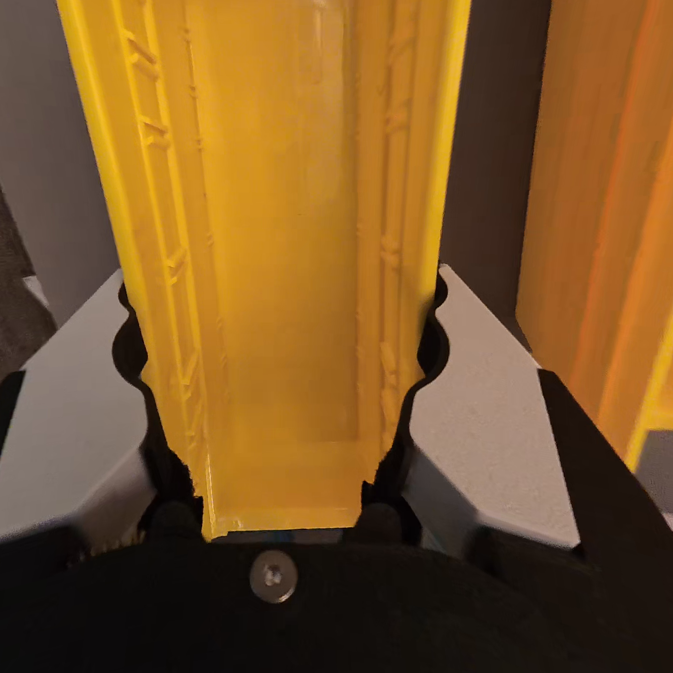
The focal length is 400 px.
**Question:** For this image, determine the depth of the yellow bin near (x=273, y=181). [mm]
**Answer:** 193 mm.

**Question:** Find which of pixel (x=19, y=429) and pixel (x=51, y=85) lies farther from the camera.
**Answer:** Pixel (x=51, y=85).

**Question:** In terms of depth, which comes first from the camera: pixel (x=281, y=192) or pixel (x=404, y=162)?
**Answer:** Pixel (x=404, y=162).

